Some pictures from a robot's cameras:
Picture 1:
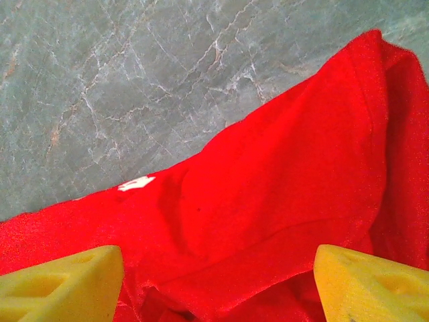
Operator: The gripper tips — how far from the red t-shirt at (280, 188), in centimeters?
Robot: Right now, the red t-shirt at (280, 188) is 6.4cm from the gripper tips.
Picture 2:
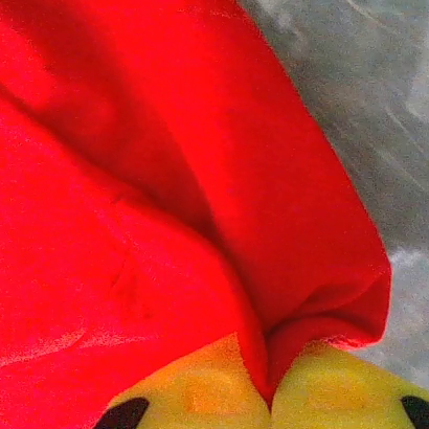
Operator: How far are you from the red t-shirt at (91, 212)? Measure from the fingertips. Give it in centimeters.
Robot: Right now, the red t-shirt at (91, 212) is 5.5cm from the gripper tips.
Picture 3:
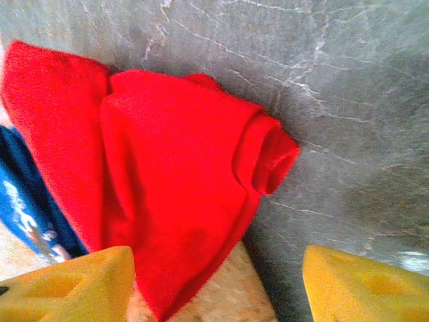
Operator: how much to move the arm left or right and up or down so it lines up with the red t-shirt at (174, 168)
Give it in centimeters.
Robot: To point right at the red t-shirt at (174, 168), I need to shift 2.0cm left and 1.7cm up.
